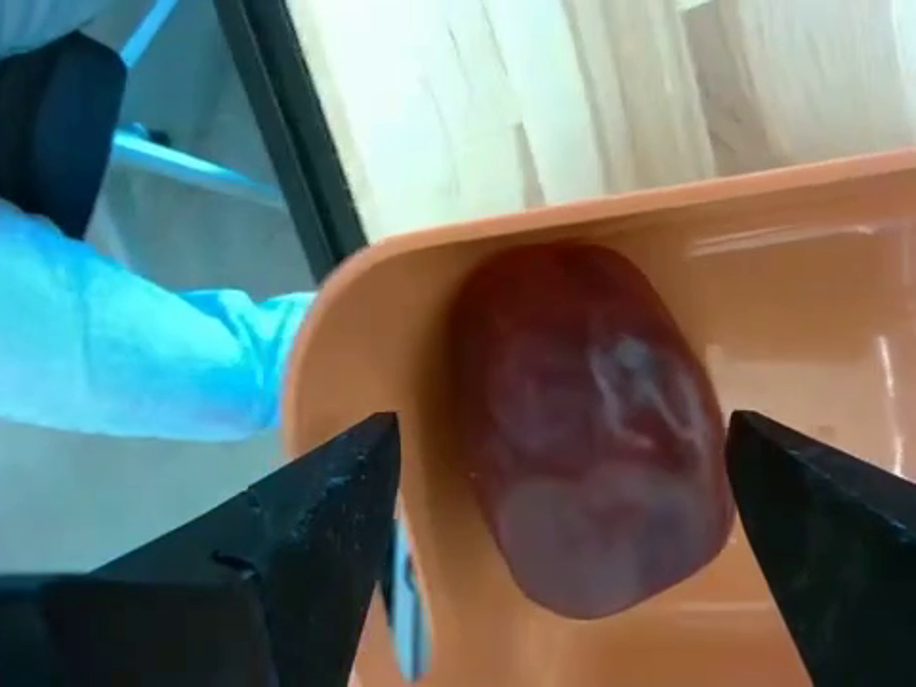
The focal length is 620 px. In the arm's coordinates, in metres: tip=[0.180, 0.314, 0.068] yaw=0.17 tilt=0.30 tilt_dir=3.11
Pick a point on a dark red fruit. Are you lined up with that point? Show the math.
Dark red fruit: at (592, 449)
Going straight down, the gripper lands at: (580, 426)
Gap right in the image: about 0.002 m
Gap up in the image: about -0.004 m
Image right, in the arm's axes = (cos(yaw), sin(yaw)) = (cos(0.17), sin(0.17)) = (0.986, 0.169)
Image up, in the arm's axes = (-sin(yaw), cos(yaw)) = (-0.169, 0.986)
Move = gap right * image right + gap up * image up = 0.002 * (0.986, 0.169) + (-0.004) * (-0.169, 0.986) = (0.003, -0.004) m
New position = tip + move = (0.180, 0.314) + (0.003, -0.004) = (0.183, 0.310) m
Length of the move = sqrt(0.003^2 + (-0.004)^2) = 0.005 m
Lined up (within 0.02 m)? 0.005 < 0.02, so yes
